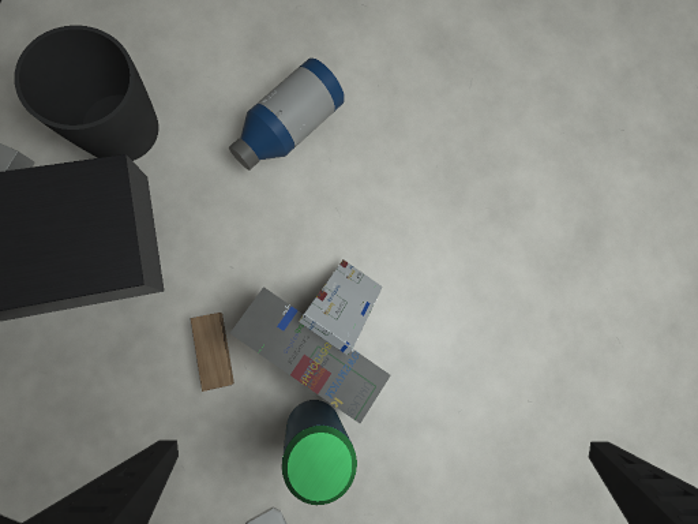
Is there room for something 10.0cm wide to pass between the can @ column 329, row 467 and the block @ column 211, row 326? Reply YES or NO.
NO.

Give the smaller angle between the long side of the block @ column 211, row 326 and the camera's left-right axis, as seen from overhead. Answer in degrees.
~78°.

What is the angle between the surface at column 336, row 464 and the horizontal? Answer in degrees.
~0°.

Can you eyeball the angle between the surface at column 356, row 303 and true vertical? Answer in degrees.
~42°.

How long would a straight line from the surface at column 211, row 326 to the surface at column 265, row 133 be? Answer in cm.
~19.4cm.

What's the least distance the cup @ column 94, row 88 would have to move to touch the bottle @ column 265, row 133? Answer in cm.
~7.8cm.

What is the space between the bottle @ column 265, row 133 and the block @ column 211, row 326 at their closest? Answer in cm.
~14.5cm.

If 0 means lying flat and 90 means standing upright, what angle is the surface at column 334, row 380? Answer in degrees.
~0°.

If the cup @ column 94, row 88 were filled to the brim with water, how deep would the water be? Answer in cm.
~9.3cm.

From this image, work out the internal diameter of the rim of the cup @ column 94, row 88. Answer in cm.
~8.7cm.

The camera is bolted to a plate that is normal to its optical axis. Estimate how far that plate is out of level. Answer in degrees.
~11°.

